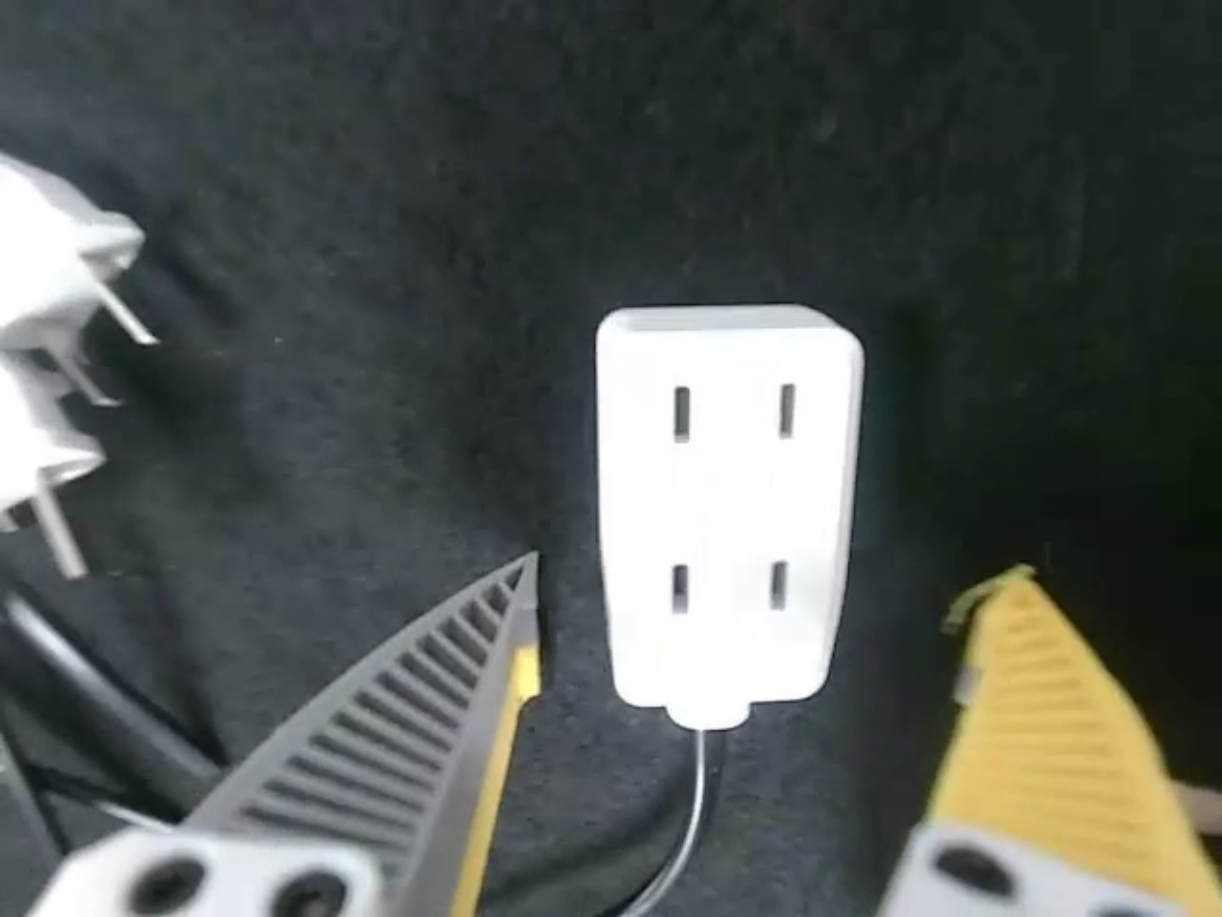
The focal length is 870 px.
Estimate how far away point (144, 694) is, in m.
0.152
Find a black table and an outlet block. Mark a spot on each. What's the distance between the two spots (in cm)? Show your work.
Black table: pixel (382, 113), depth ≈ 11.7 cm
Outlet block: pixel (726, 442), depth ≈ 10.8 cm
Gap across the image ≈ 6.3 cm
Depth gap = 11.7 - 10.8 = 0.9 cm
Total distance = √(gap across the image² + depth gap²) = √(6.3² + 0.9²) = 6.4 cm
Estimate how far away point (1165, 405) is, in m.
0.113
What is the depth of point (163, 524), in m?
0.141
